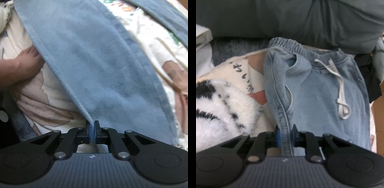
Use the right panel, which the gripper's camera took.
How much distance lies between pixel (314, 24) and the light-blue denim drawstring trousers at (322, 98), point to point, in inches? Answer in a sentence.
In the real scene, pixel (314, 24) and the light-blue denim drawstring trousers at (322, 98) are separated by 8.0 in, point to point.
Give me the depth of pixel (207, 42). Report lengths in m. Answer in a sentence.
In this image, the depth of pixel (207, 42) is roughly 0.166 m.
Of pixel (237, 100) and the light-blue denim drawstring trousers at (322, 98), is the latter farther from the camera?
Yep.
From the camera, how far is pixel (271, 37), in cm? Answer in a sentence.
The range from the camera to pixel (271, 37) is 25.4 cm.
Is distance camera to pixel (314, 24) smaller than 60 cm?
Yep.
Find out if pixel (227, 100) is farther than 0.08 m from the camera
Yep.
